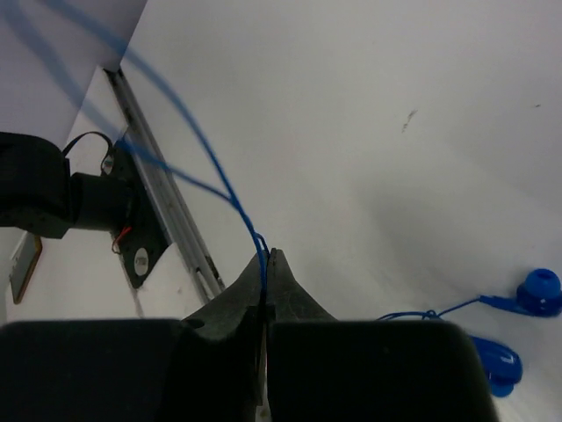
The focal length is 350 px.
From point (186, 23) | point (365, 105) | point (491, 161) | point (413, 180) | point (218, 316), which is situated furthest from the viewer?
point (186, 23)

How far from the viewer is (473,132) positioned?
0.167 m

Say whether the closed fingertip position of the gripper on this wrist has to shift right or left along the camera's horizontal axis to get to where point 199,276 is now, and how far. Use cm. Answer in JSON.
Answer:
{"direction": "left", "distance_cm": 6.9}

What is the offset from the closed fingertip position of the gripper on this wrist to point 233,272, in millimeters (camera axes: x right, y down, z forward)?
(-35, 29, 131)

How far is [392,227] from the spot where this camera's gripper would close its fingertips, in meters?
0.078

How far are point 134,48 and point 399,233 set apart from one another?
0.462 meters

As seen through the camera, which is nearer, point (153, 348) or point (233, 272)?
point (153, 348)

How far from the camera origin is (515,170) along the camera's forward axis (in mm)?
154

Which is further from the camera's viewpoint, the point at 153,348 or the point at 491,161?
the point at 491,161

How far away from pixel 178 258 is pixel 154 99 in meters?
0.205

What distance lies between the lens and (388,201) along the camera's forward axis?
0.194m

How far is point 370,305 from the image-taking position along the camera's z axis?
0.195m

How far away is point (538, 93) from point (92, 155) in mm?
552

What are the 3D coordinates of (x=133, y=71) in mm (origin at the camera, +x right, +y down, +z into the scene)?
(-206, -195, 474)

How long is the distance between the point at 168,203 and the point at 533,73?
316 millimetres

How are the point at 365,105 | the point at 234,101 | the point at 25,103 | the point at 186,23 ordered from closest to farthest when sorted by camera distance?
the point at 365,105 < the point at 234,101 < the point at 186,23 < the point at 25,103

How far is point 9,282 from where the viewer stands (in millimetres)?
829

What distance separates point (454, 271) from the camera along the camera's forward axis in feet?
0.545

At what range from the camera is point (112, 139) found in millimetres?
475

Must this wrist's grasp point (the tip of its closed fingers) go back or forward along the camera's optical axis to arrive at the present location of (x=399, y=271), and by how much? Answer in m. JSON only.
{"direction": "forward", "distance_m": 0.036}

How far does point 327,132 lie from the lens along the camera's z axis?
9.05 inches

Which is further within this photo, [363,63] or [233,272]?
[233,272]

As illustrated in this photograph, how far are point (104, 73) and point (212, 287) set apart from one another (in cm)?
42.3

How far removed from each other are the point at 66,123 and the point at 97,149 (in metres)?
0.144

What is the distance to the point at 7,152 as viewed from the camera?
306 mm

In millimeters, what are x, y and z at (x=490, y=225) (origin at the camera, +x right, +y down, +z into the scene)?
(95, 5, 158)

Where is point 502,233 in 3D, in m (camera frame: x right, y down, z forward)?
(0.099, 0.009, 0.154)
